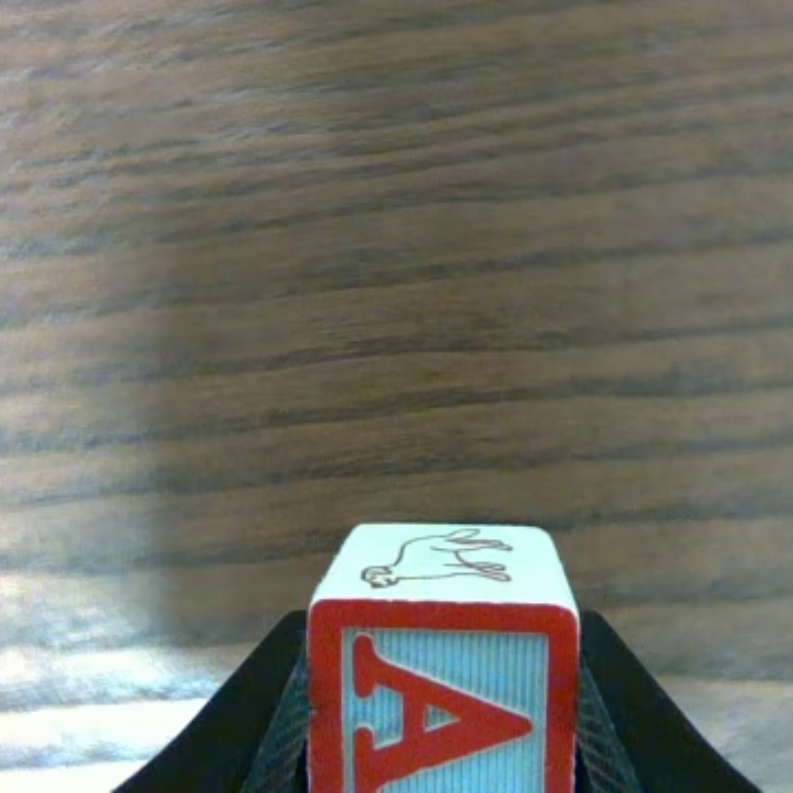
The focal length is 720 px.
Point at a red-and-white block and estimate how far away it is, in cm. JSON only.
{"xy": [441, 617], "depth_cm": 7.6}
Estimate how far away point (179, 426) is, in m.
0.107
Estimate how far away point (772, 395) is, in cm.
10.7
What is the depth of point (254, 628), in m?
0.110
